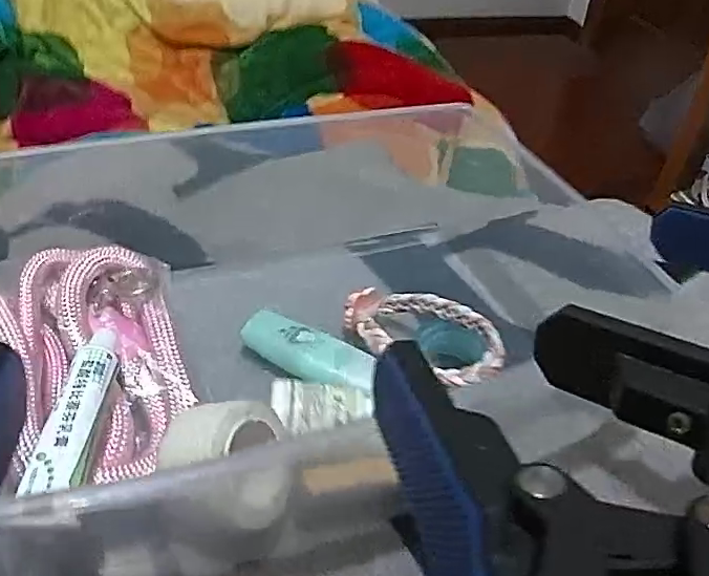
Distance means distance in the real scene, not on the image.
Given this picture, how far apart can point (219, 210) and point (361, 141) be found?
73mm

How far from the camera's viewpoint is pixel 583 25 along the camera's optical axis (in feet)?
7.582

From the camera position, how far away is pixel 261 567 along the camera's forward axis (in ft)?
0.651

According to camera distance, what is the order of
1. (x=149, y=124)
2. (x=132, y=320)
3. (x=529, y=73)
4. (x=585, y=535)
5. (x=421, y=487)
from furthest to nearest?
(x=529, y=73) → (x=149, y=124) → (x=132, y=320) → (x=421, y=487) → (x=585, y=535)

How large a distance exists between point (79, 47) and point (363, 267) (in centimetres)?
54.6

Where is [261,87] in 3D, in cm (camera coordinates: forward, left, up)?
(68.9, 10.0, 22.3)

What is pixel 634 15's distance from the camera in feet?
6.701

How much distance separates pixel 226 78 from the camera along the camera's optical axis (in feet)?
2.330

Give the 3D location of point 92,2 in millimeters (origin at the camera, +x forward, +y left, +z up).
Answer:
(675, 307, 343)

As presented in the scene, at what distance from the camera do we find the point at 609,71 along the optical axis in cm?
221.4

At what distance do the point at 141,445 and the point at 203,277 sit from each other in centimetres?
11.4

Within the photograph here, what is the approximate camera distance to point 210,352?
264mm

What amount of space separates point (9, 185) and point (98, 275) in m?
0.051

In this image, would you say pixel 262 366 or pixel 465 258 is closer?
pixel 262 366

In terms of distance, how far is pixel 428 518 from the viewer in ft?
0.296

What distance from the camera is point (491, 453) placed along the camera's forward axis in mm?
89

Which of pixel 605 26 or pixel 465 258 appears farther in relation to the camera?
pixel 605 26

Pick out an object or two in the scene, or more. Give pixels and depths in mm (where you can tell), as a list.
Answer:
- braided ring (429, 336)
- patchwork quilt (46, 79): 612 mm
- white bandage roll (219, 435): 185 mm
- mint tube (303, 346): 254 mm
- pink rope (88, 331)
- white tube (78, 414): 177 mm
